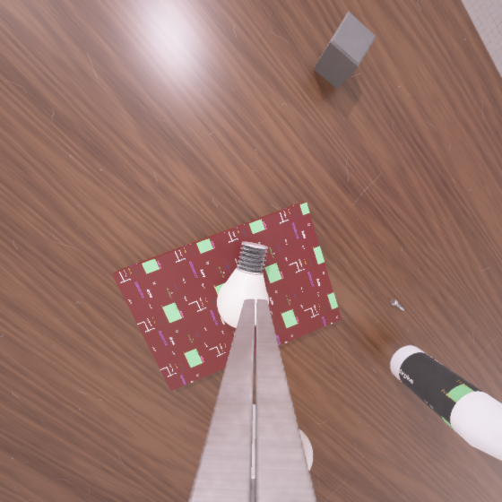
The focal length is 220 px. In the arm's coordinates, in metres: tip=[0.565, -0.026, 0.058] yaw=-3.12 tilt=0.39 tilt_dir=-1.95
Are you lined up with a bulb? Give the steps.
Bulb: pixel (244, 283)
Where the gripper would land: (242, 268)
Offset right in the picture: about 0.001 m
Offset up in the picture: about -0.011 m
Picture right, in the arm's axes = (cos(yaw), sin(yaw)) = (cos(-3.12), sin(-3.12)) = (-1.000, -0.022)
Picture up, in the arm's axes = (-sin(yaw), cos(yaw)) = (0.022, -1.000)
Move = offset right * picture right + offset up * picture up = 0.001 * (-1.000, -0.022) + (-0.011) * (0.022, -1.000) = (-0.001, 0.011) m
New position = tip + move = (0.565, -0.026) + (-0.001, 0.011) = (0.564, -0.015) m
Distance to move = sqrt((-0.001)^2 + 0.011^2) = 0.011 m
Lined up (within 0.02 m)? 0.011 < 0.02, so yes
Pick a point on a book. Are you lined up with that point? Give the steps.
Book: pixel (196, 278)
Where the gripper would land: (242, 268)
Offset right in the picture: about -0.044 m
Offset up in the picture: about -0.017 m
Picture right, in the arm's axes = (cos(yaw), sin(yaw)) = (cos(-3.12), sin(-3.12)) = (-1.000, -0.022)
Picture up, in the arm's axes = (-sin(yaw), cos(yaw)) = (0.022, -1.000)
Move = offset right * picture right + offset up * picture up = -0.044 * (-1.000, -0.022) + (-0.017) * (0.022, -1.000) = (0.044, 0.018) m
New position = tip + move = (0.565, -0.026) + (0.044, 0.018) = (0.609, -0.008) m
Distance to move = sqrt(0.044^2 + 0.018^2) = 0.048 m
Lined up (within 0.02 m)? 0.048 >= 0.02, so no
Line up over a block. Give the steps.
Block: pixel (344, 51)
Where the gripper would land: (242, 268)
Offset right in the picture: about 0.090 m
Offset up in the picture: about 0.189 m
Picture right, in the arm's axes = (cos(yaw), sin(yaw)) = (cos(-3.12), sin(-3.12)) = (-1.000, -0.022)
Picture up, in the arm's axes = (-sin(yaw), cos(yaw)) = (0.022, -1.000)
Move = offset right * picture right + offset up * picture up = 0.090 * (-1.000, -0.022) + 0.189 * (0.022, -1.000) = (-0.086, -0.191) m
New position = tip + move = (0.565, -0.026) + (-0.086, -0.191) = (0.479, -0.217) m
Distance to move = sqrt((-0.086)^2 + (-0.191)^2) = 0.209 m
Lined up already (within 0.02 m)? 0.209 >= 0.02, so no
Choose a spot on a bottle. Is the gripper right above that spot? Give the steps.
Bottle: pixel (452, 399)
Where the gripper would land: (242, 268)
Offset right in the picture: about 0.207 m
Offset up in the picture: about -0.132 m
Picture right, in the arm's axes = (cos(yaw), sin(yaw)) = (cos(-3.12), sin(-3.12)) = (-1.000, -0.022)
Picture up, in the arm's axes = (-sin(yaw), cos(yaw)) = (0.022, -1.000)
Move = offset right * picture right + offset up * picture up = 0.207 * (-1.000, -0.022) + (-0.132) * (0.022, -1.000) = (-0.210, 0.127) m
New position = tip + move = (0.565, -0.026) + (-0.210, 0.127) = (0.355, 0.101) m
Distance to move = sqrt((-0.210)^2 + 0.127^2) = 0.245 m
Lined up (within 0.02 m)? 0.245 >= 0.02, so no
